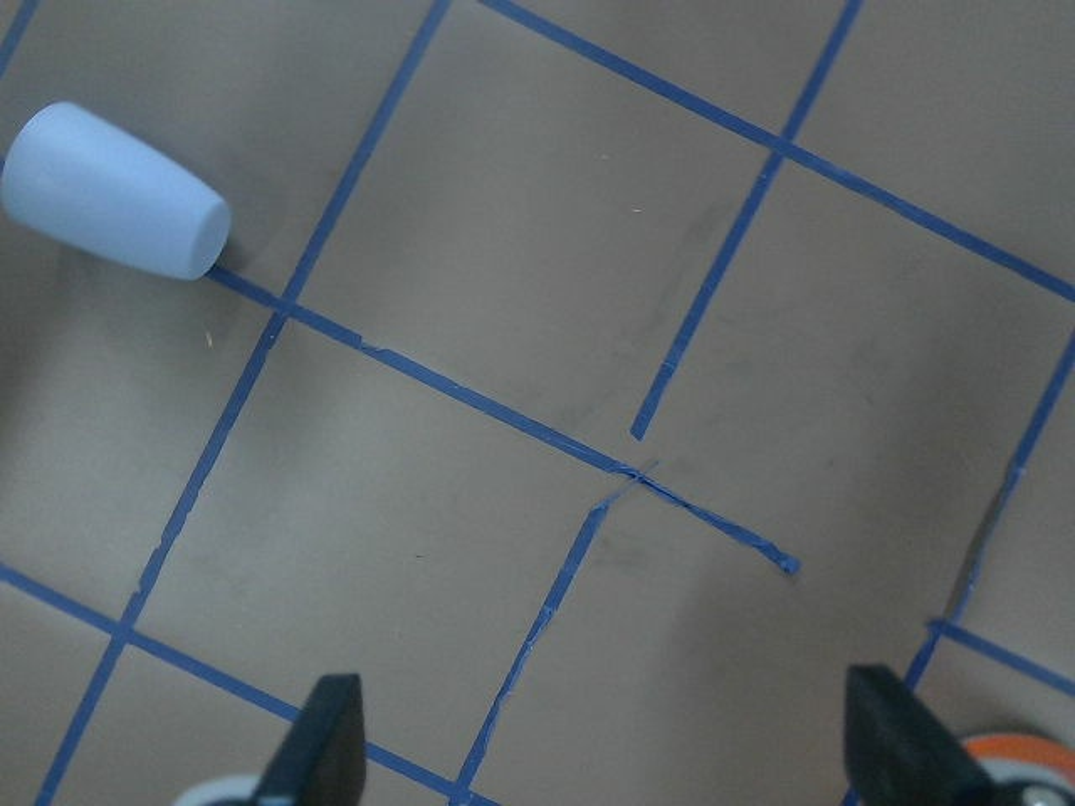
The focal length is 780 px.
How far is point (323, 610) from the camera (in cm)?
51.2
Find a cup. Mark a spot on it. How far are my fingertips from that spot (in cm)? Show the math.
Where the fingertips would meet: pixel (599, 686), depth ≈ 16.0 cm
Cup: pixel (84, 183), depth ≈ 43.6 cm
Forward = object depth - fingertip depth = 43.6 - 16.0 = 27.6 cm
Right of the fingertips ≈ -26.8 cm
Down from the fingertips ≈ -18.2 cm
Total distance = sqrt(forward^2 + right^2 + down^2) = sqrt(27.6^2 + (-26.8)^2 + (-18.2)^2) = 42.6 cm
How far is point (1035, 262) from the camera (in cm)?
51.7
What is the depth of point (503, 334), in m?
0.513
